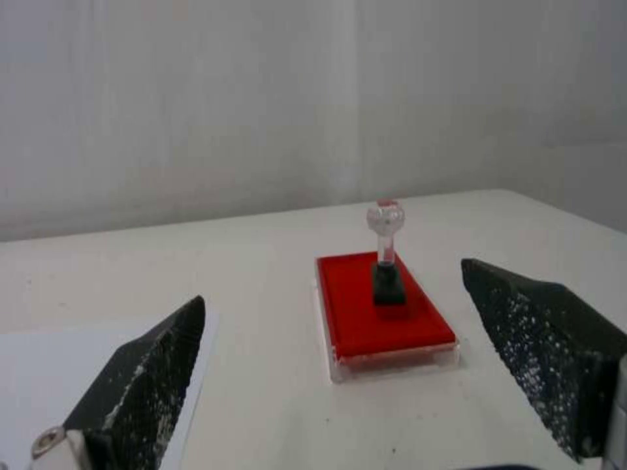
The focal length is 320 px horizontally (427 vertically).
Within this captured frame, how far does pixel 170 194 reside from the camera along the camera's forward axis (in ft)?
1.83

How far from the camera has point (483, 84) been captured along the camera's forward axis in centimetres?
56.7

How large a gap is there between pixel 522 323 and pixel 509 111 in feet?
1.98

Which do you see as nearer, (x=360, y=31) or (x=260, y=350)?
(x=260, y=350)

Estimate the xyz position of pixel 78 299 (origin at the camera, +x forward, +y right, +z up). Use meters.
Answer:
(0.335, -0.251, -0.050)

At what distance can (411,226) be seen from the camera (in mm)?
458

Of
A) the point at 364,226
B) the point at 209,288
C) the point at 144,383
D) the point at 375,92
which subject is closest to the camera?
the point at 144,383

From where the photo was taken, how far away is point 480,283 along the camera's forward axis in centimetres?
11.5

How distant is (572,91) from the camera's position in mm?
576

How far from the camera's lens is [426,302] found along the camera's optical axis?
27.4 centimetres

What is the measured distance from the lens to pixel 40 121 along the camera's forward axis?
0.51m

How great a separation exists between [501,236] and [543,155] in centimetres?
29.8

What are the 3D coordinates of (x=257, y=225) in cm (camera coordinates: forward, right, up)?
(49.8, -8.9, 1.4)

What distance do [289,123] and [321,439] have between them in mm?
439

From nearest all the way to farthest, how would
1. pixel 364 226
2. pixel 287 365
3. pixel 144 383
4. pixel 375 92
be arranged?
pixel 144 383
pixel 287 365
pixel 364 226
pixel 375 92

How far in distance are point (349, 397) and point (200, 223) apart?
403 millimetres

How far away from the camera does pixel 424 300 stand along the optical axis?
278 millimetres

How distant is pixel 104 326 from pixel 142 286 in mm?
64

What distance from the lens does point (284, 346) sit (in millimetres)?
254

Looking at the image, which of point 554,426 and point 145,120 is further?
point 145,120

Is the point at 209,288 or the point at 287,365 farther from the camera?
the point at 209,288

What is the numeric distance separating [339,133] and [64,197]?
18.97 inches

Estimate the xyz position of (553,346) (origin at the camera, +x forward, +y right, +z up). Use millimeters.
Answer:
(83, 63, -22)
